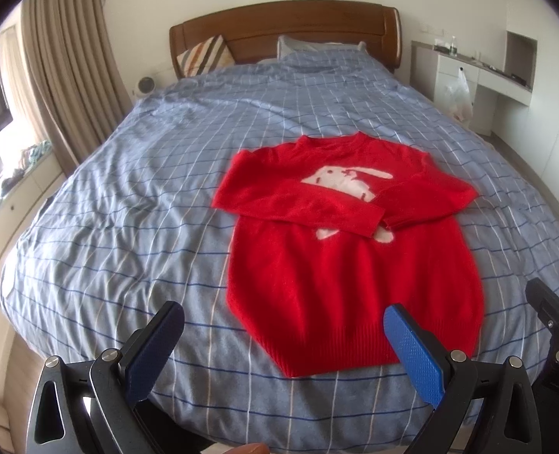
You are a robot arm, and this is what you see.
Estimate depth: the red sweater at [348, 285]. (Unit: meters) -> roughly 0.253 m
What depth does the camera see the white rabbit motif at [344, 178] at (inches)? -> roughly 16.1 in
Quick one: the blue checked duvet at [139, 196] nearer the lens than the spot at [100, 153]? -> yes
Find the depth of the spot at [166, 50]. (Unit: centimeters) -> roughly 147.0 cm
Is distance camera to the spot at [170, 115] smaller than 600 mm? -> no
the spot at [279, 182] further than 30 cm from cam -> yes
